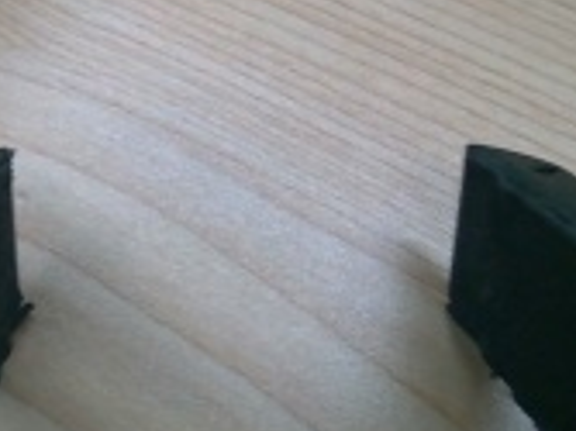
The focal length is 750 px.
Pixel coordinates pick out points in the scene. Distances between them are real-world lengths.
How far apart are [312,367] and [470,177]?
0.03 meters

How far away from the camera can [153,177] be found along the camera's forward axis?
11.4cm

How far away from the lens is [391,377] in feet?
0.35

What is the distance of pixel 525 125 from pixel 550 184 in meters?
0.05

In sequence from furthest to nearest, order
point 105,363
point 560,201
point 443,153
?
point 443,153 → point 105,363 → point 560,201

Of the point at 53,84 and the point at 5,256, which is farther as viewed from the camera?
the point at 53,84

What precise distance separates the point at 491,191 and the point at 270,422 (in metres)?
0.04

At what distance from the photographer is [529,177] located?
0.09 metres

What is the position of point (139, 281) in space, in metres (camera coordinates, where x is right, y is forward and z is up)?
(-0.021, 0.106, -0.009)

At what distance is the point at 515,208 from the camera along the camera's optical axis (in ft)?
0.27

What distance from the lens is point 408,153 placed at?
4.78 inches

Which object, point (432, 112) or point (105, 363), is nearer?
point (105, 363)

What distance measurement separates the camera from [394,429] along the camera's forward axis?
0.10 meters

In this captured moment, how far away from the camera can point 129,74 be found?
4.77 inches

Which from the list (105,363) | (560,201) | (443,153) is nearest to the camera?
(560,201)

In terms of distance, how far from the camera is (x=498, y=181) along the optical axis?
8.5 centimetres

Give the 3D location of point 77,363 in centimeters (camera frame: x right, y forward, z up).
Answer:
(-2.8, 10.0, -2.0)

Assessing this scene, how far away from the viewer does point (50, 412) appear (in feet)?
0.32

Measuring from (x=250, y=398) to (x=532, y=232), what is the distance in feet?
0.14

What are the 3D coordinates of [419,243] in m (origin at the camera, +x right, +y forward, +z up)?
(0.019, 0.115, -0.004)

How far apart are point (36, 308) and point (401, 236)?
5.4 cm

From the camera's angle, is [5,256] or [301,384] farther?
[301,384]

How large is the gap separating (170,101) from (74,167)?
0.76 inches
